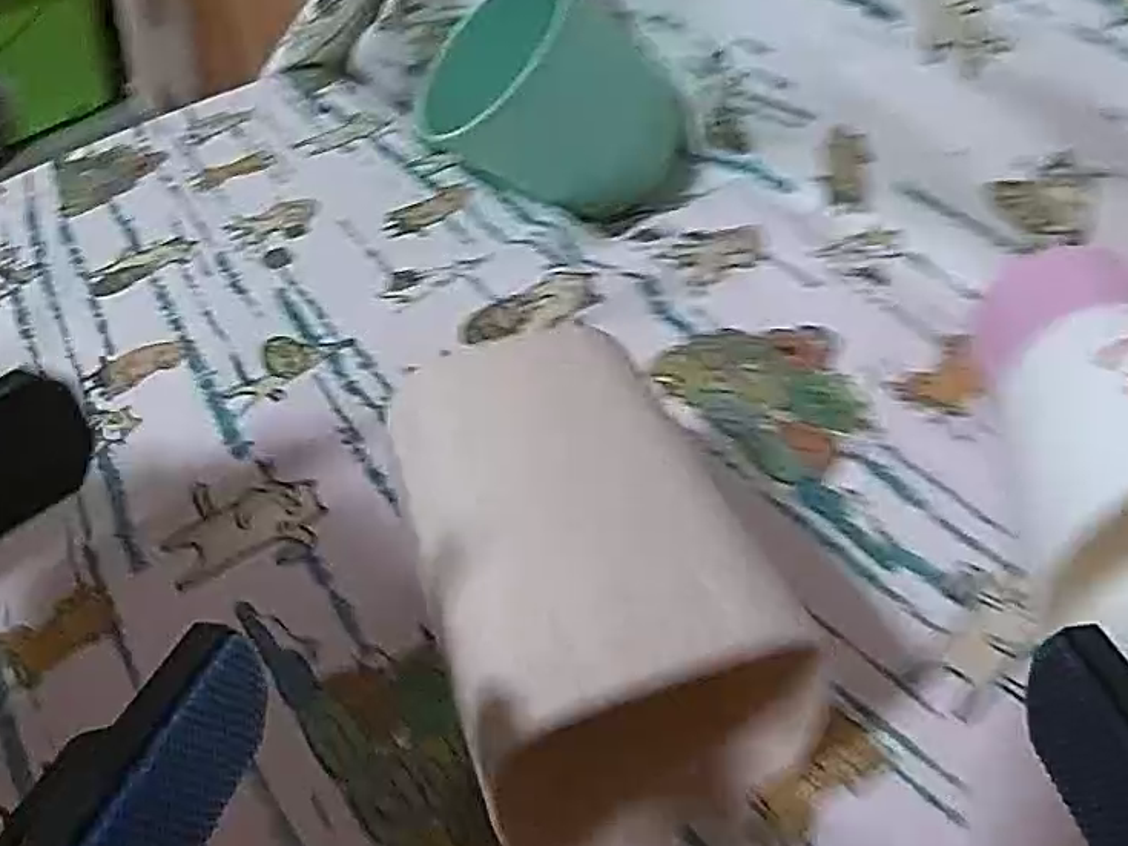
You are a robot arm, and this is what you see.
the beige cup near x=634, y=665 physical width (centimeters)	6.1
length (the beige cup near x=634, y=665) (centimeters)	11.9
